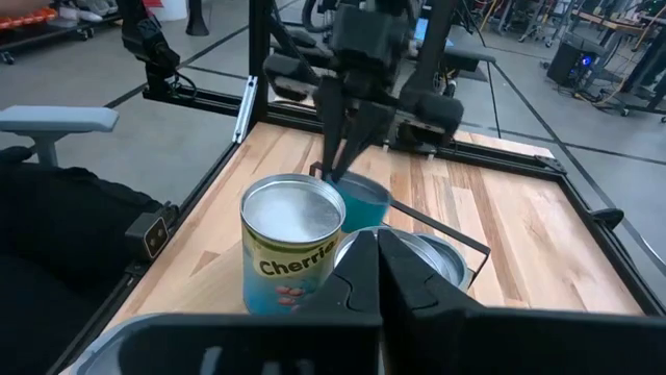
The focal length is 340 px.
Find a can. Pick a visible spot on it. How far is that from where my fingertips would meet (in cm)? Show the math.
Where the fingertips would meet: pixel (372, 247), depth: about 10.9 cm
Can: pixel (292, 206), depth: about 22.3 cm
Forward = object depth - fingertip depth = 22.3 - 10.9 = 11.4 cm
Right of the fingertips: about -4.1 cm
Down from the fingertips: about -0.7 cm
Straight-line distance = sqrt(forward^2 + right^2 + down^2) = sqrt(11.4^2 + (-4.1)^2 + (-0.7)^2) = 12.1 cm
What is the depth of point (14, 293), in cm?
52.6
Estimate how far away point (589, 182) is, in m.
2.696
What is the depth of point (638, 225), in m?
2.313
